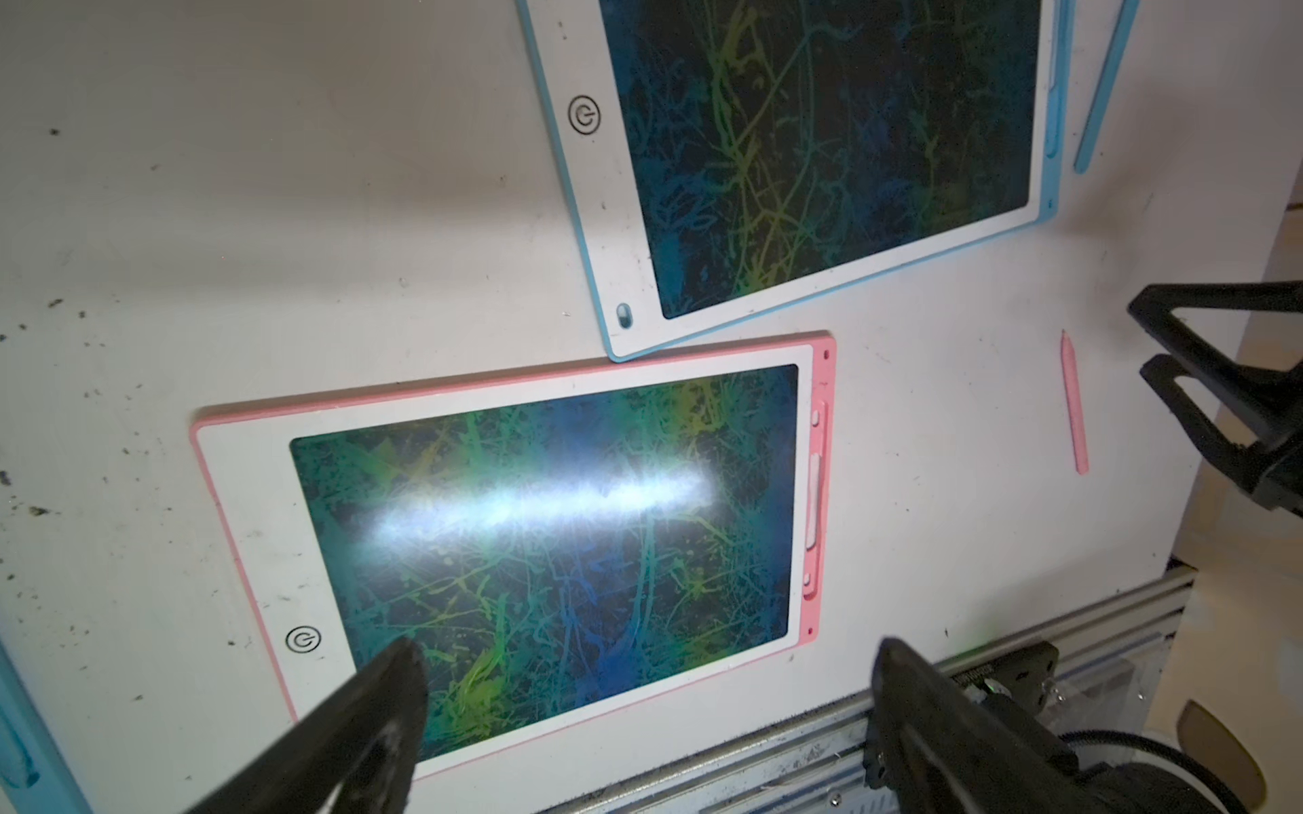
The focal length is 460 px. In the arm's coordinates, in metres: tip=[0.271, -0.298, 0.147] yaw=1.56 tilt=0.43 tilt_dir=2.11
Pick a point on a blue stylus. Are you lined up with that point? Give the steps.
Blue stylus: pixel (1106, 91)
Where the gripper would land: (546, 451)
Error right in the picture: about 0.338 m
Error up in the picture: about 0.176 m
Picture right, in the arm's axes = (cos(yaw), sin(yaw)) = (cos(1.56), sin(1.56)) = (0.011, 1.000)
Picture up, in the arm's axes = (-sin(yaw), cos(yaw)) = (-1.000, 0.011)
Move = error right * picture right + error up * picture up = 0.338 * (0.011, 1.000) + 0.176 * (-1.000, 0.011) = (-0.172, 0.340) m
Goal = tip + move = (0.271, -0.298) + (-0.172, 0.340) = (0.099, 0.042) m
Distance to move = sqrt((-0.172)^2 + 0.340^2) = 0.381 m
Lined up (within 0.02 m)? 0.381 >= 0.02, so no
